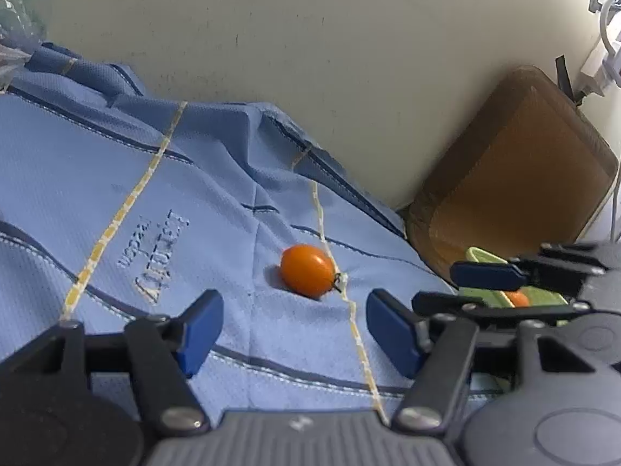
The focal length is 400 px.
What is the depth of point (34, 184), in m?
0.191
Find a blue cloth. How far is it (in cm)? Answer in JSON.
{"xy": [20, 222], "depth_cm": 15.8}
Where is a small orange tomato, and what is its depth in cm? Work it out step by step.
Pixel: (308, 270)
Opposite edges: (292, 246), (324, 295)
Span in the image = √((324 − 292)² + (295 − 246)²) = 59 px
Actual span ≈ 3.6 cm
Depth = focal length × actual span / span in the image = 400 × 3.6 / 59 = 24.4 cm
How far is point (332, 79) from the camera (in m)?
0.402
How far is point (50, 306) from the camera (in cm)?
13.4
